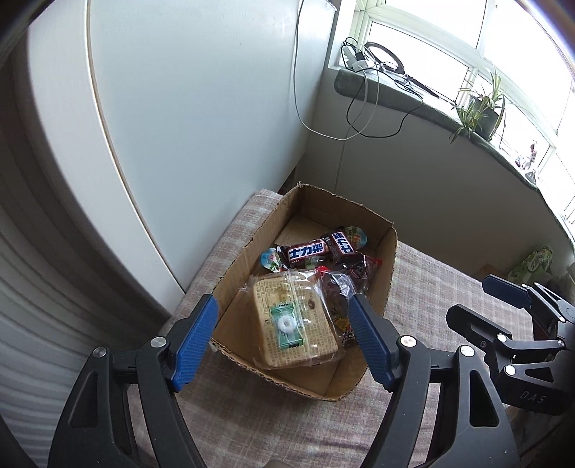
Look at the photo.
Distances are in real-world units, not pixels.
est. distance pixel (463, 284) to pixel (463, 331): 13 inches
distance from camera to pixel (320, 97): 22 inches
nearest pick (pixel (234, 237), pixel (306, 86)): Pixel (234, 237)
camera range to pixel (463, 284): 13 inches
